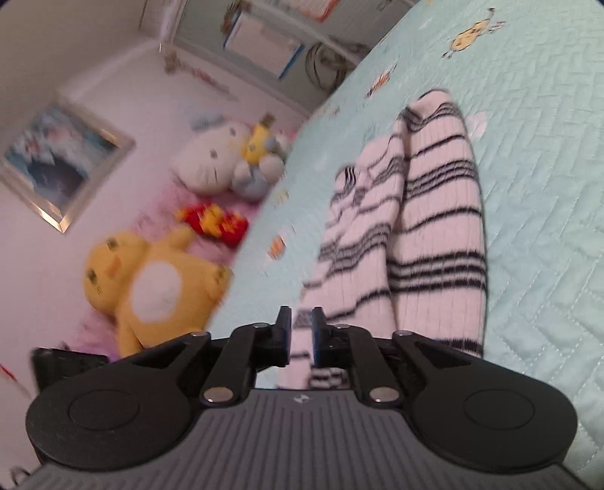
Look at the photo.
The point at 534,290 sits 11.5cm from the camera.
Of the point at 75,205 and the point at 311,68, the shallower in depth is the point at 75,205.
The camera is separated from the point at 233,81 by 212.9cm.
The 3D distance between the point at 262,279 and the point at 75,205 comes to 136.1cm.
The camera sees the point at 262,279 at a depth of 63.4cm.
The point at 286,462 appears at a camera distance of 4.1cm.
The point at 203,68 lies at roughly 202.0cm from the camera.
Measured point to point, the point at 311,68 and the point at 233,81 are 69.9cm apart.
